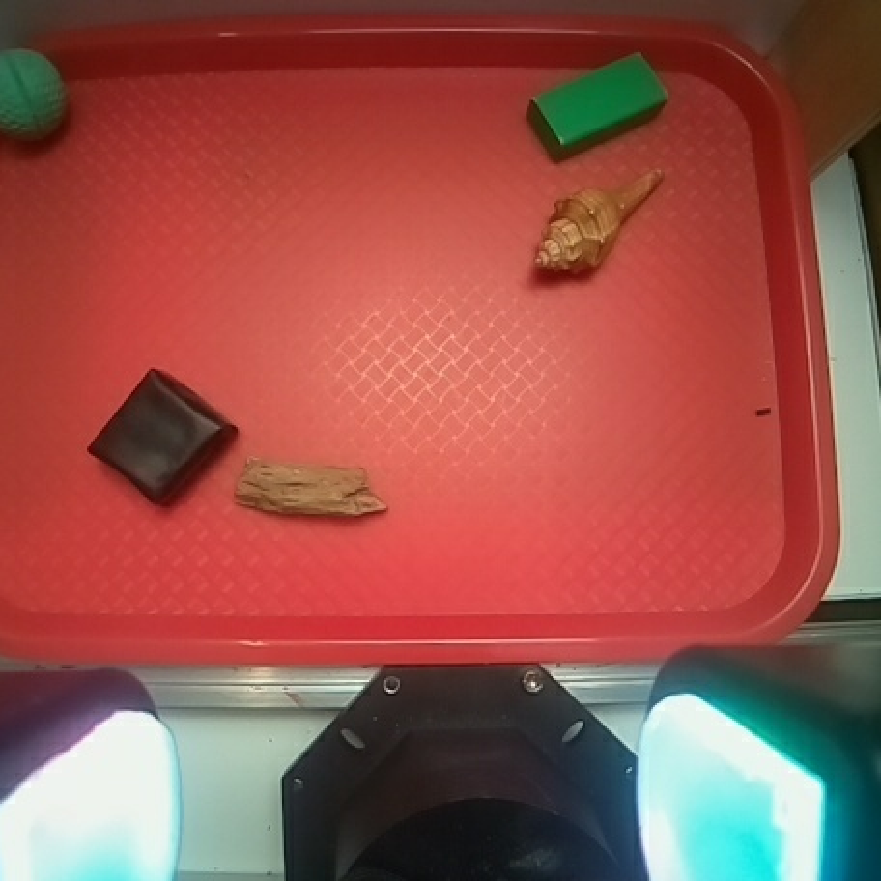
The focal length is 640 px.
length of the wood chip at x=308, y=491: 6.3 centimeters
width of the green block at x=596, y=103 in scene: 3.3 centimeters
the black cube at x=161, y=435 span across: 4.4 centimeters
the wood chip at x=308, y=491 measured width: 2.3 centimeters
depth at the red tray at x=379, y=619: 28.1 centimeters
